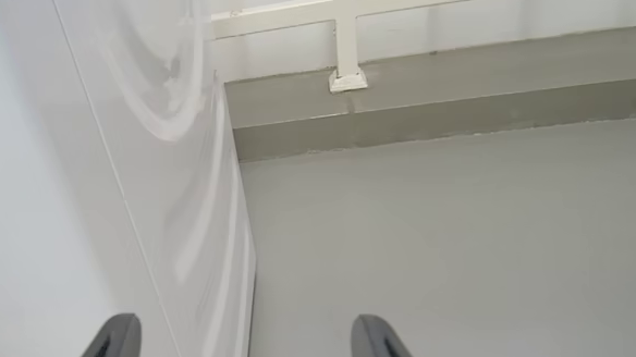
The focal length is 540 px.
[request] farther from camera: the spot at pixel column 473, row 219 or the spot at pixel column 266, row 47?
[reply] the spot at pixel column 266, row 47
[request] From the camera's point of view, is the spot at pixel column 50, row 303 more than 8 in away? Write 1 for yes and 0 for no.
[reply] 1
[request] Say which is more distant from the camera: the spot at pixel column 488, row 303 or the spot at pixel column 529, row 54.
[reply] the spot at pixel column 529, row 54
